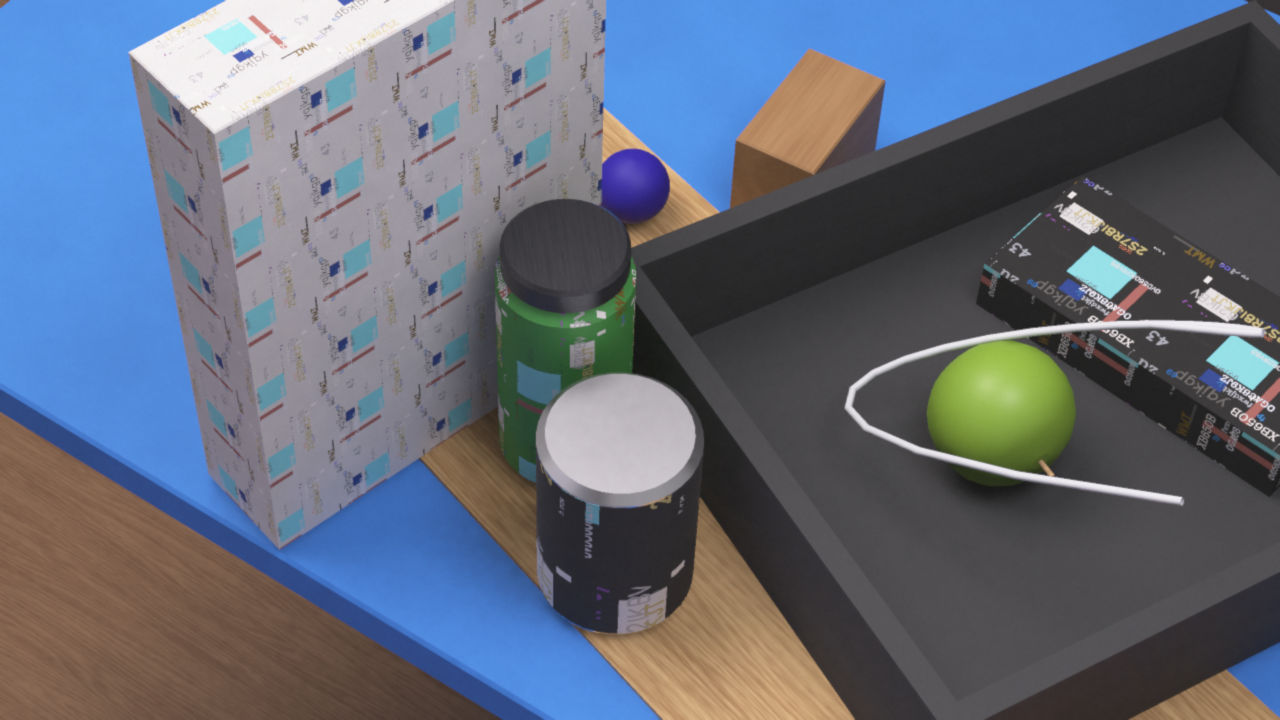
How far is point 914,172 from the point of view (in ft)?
3.959

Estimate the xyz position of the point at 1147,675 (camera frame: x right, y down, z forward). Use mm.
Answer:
(226, 140, 1052)

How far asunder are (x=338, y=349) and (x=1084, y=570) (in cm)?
36.9

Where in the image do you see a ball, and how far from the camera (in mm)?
[634, 185], 1233 mm

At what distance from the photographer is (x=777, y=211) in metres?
1.170

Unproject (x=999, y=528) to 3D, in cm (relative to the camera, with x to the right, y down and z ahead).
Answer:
(17.3, 8.1, 114.1)

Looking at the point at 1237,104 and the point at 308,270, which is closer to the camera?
the point at 308,270

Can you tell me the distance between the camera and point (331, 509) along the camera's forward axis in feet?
3.719

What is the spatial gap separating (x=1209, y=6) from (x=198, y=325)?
0.661 meters

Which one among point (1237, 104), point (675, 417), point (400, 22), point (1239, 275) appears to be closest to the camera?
point (400, 22)

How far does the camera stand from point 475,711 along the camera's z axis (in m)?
1.808

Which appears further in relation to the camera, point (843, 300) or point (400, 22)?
point (843, 300)

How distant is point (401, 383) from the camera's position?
1.107m

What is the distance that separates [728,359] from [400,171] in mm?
260

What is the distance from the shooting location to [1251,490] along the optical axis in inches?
45.67

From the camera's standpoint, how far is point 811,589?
1.064 meters

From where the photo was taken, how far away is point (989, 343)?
1.134 meters

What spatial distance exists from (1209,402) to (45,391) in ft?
1.888
